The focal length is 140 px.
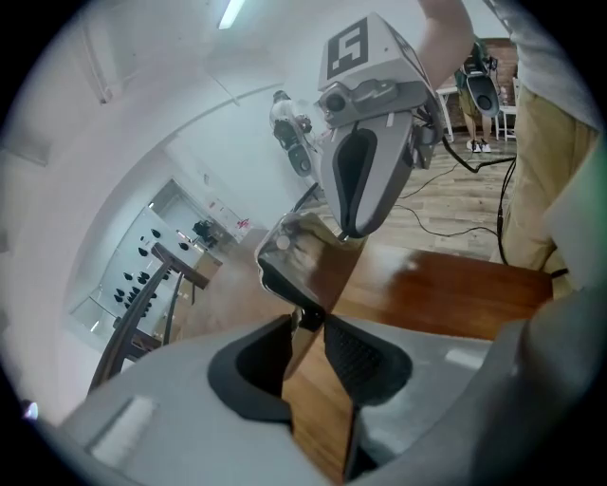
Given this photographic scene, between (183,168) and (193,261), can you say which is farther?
(193,261)

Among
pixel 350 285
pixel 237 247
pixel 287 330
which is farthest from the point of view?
pixel 237 247

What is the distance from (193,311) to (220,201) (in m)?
2.616

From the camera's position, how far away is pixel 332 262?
0.376 ft

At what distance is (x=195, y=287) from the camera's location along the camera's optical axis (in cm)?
152.7

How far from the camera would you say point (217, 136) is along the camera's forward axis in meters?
1.541

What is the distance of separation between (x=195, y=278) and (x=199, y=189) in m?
2.200

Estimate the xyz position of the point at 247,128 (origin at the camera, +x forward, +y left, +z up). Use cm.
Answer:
(175.7, 87.8, 175.3)

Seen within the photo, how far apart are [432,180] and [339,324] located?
182.5cm

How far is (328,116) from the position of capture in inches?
4.99

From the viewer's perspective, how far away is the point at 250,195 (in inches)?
78.60

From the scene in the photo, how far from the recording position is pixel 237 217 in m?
2.780

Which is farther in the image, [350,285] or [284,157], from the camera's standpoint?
[284,157]

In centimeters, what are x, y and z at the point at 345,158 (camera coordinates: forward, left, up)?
(12.8, -4.1, 8.5)

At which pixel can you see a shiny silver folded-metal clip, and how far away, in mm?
[298, 255], 106 mm

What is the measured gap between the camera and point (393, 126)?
0.306ft

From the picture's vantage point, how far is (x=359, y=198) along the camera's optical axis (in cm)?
11.2

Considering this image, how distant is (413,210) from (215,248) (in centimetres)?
468.3
